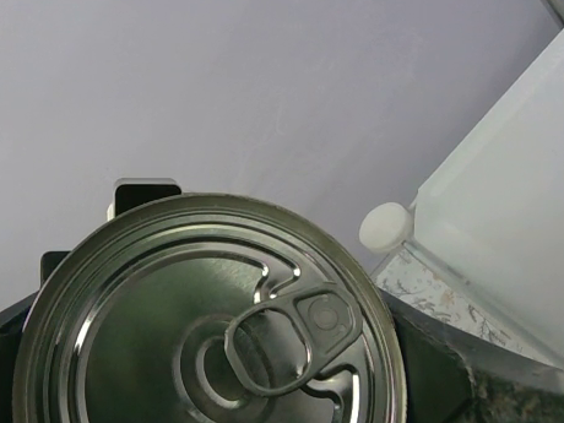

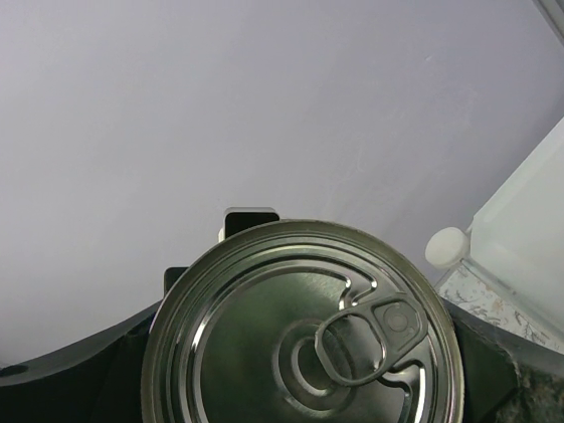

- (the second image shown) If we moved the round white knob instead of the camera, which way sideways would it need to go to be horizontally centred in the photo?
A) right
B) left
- B
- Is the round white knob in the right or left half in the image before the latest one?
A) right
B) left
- A
